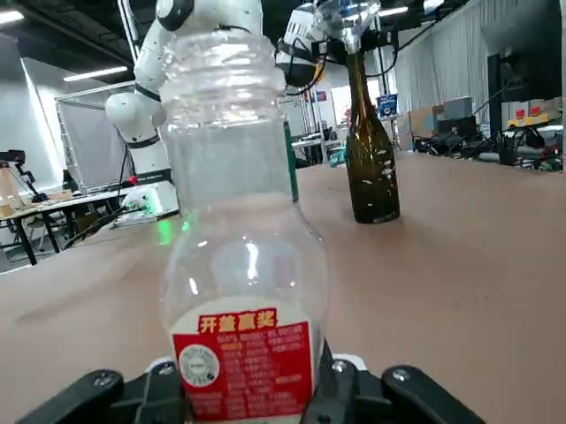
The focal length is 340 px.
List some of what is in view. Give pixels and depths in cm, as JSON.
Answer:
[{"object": "drink", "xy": [244, 266], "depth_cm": 9.7}]

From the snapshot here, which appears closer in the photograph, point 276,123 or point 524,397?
point 276,123

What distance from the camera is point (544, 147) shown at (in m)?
0.903

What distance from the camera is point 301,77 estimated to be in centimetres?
83.2

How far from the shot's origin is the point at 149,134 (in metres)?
1.080

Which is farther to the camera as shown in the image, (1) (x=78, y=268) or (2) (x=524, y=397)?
(1) (x=78, y=268)

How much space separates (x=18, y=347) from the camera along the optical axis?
40.7cm

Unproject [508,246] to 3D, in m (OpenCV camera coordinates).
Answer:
(0.275, 0.040, 0.417)

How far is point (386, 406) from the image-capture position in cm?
9.5

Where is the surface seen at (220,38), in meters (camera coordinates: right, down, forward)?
(-0.019, -0.052, 0.102)

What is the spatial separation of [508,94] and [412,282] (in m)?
1.271

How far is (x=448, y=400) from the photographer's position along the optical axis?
8.9cm

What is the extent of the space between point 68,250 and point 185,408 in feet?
3.260

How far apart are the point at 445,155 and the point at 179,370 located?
1388 millimetres

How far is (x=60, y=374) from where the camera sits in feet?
1.090

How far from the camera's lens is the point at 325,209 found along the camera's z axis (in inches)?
31.10

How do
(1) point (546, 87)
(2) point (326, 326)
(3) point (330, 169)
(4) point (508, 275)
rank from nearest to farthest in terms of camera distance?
(2) point (326, 326)
(4) point (508, 275)
(1) point (546, 87)
(3) point (330, 169)

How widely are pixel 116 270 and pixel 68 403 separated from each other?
0.606 metres
